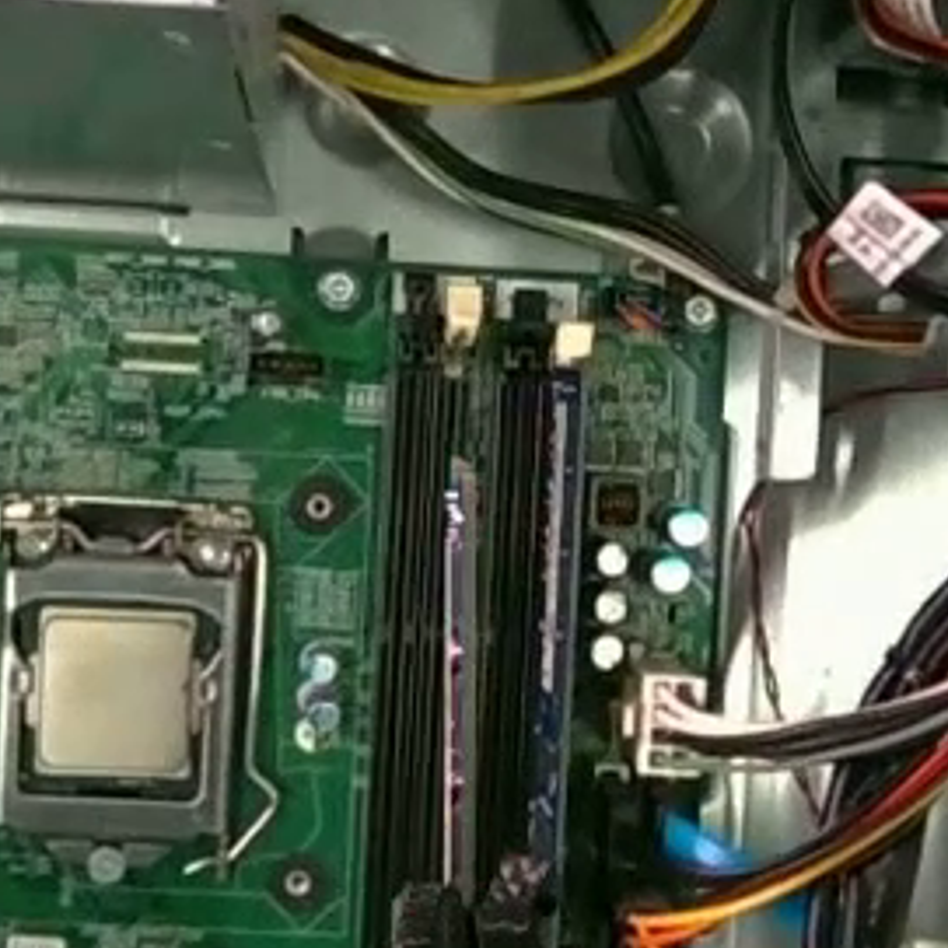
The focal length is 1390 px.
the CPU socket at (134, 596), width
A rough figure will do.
5 cm
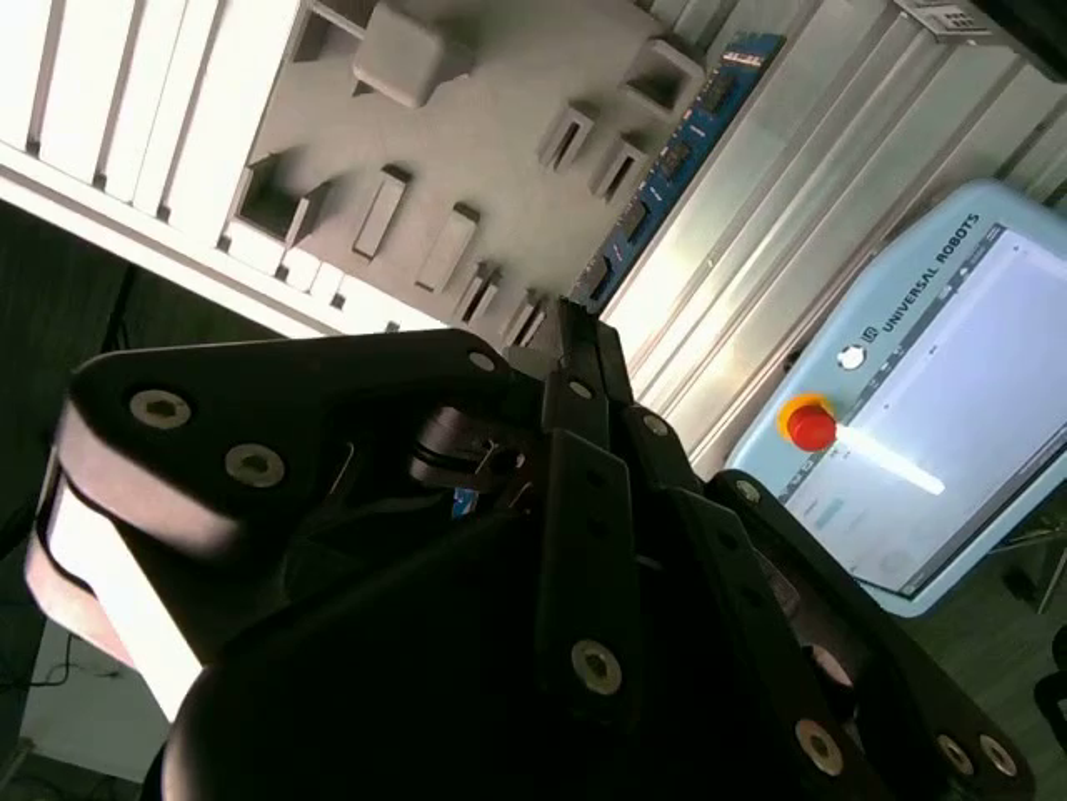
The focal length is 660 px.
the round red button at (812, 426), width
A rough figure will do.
3 cm
